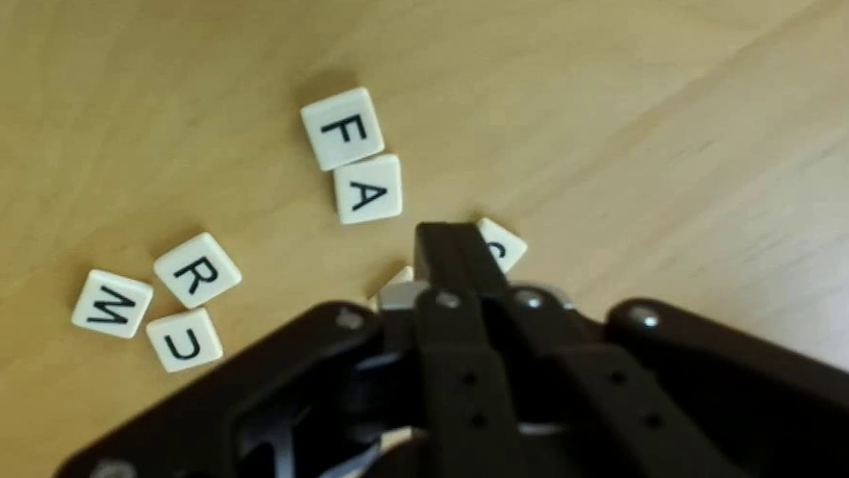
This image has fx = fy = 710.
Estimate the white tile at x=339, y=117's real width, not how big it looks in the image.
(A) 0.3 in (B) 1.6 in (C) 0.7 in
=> (C)
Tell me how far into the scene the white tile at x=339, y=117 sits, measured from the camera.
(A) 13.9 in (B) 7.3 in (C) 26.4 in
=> (B)
